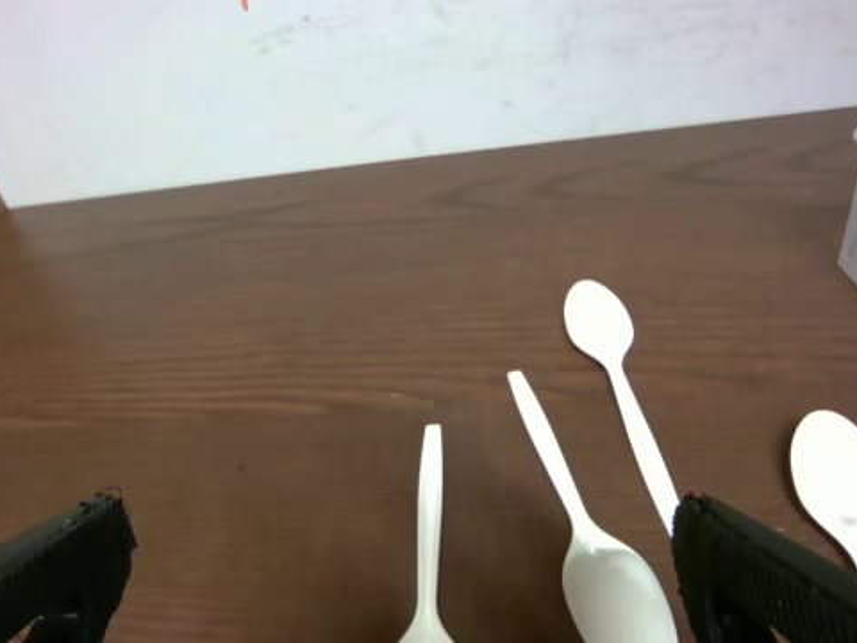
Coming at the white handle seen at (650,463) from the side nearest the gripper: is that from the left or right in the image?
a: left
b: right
a
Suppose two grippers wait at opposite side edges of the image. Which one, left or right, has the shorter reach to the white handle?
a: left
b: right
b
